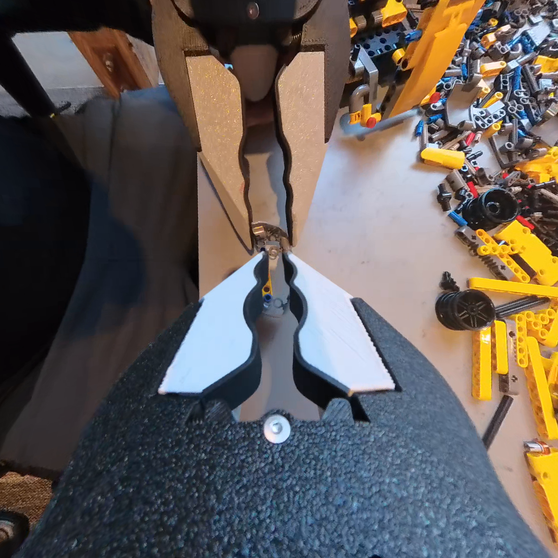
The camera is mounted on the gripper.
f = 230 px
Operator: Is it the spot at (x=556, y=114) or the spot at (x=494, y=343) that's farther from the camera? Format: JSON
Robot: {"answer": "spot at (x=556, y=114)"}
Operator: What depth would a depth sensor at the camera report for the pale grey connector @ (x=275, y=308) (cm)? Format: JSON
Robot: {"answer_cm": 16.4}
Operator: From where this photo was taken, how far away is the spot at (x=34, y=288) (cm)? Format: JSON
Robot: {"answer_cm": 21.9}
Operator: how far apart the pale grey connector @ (x=275, y=308) and the spot at (x=494, y=343)
Give it in cm. Format: JSON
Robot: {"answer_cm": 17.1}
